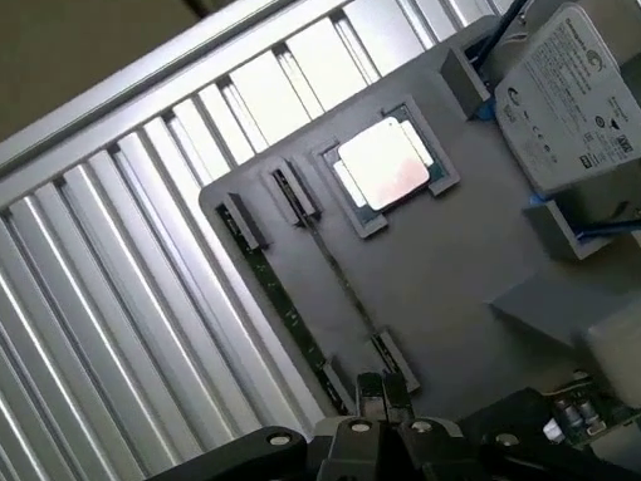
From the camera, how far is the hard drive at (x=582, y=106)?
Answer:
18.8 centimeters.
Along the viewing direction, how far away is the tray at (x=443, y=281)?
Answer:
28.2 centimeters.
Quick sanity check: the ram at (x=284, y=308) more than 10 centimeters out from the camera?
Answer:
Yes.
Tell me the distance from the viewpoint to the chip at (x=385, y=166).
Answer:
27.2 centimeters.
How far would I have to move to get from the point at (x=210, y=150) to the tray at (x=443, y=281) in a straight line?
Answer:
16.0 centimeters.
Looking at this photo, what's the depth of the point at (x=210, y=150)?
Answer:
30.5 centimeters.
